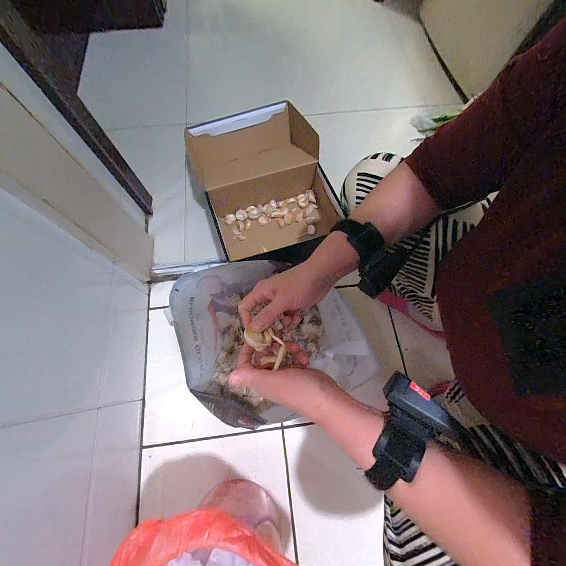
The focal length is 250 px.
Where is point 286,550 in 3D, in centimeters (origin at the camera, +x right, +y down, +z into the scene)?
(0.7, 48.9, 46.1)

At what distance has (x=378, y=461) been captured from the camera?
223mm

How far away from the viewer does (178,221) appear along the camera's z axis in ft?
2.297

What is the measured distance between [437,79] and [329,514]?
64.36 inches

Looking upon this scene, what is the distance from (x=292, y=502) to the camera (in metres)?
0.500

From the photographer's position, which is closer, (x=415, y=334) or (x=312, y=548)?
(x=312, y=548)

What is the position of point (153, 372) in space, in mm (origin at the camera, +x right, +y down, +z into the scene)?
(-300, 208, 586)

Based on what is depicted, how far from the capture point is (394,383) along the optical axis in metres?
0.259

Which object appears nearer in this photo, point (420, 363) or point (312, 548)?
point (312, 548)

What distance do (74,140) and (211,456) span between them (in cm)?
65.3

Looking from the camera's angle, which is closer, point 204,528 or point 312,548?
point 204,528

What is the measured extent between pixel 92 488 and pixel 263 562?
39.1cm

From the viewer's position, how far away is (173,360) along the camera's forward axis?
0.601 m

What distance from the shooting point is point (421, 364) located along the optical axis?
23.68 inches

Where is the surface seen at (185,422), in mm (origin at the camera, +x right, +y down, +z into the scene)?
(-214, 308, 558)

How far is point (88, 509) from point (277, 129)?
0.938 meters

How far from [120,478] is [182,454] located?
11.8cm

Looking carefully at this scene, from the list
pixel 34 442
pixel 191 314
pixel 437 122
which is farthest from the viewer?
pixel 437 122

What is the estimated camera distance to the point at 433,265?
37.4cm

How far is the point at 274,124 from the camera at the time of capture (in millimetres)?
703

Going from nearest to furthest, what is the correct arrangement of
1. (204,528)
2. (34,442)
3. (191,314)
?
(204,528) < (191,314) < (34,442)

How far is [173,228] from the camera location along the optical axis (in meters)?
0.694

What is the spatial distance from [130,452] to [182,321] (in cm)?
34.7
